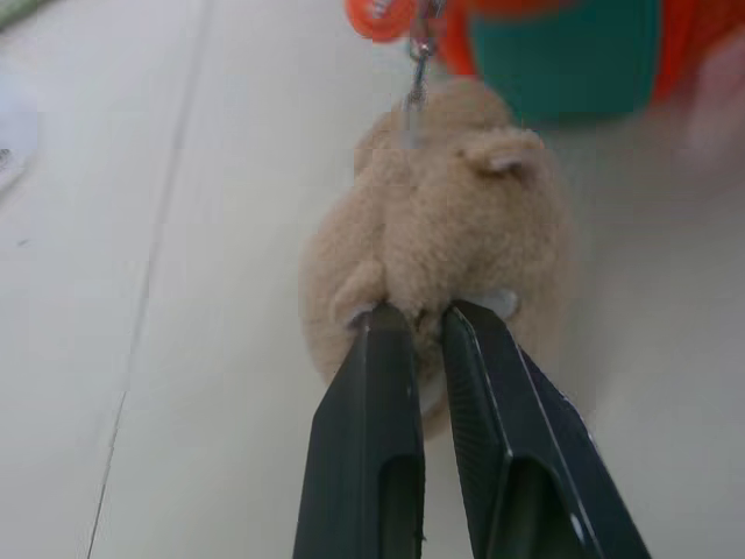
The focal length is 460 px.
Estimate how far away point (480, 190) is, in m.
0.094
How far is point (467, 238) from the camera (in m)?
0.091
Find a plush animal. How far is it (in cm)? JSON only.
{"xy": [459, 216], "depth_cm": 9.2}
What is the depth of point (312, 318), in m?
0.105
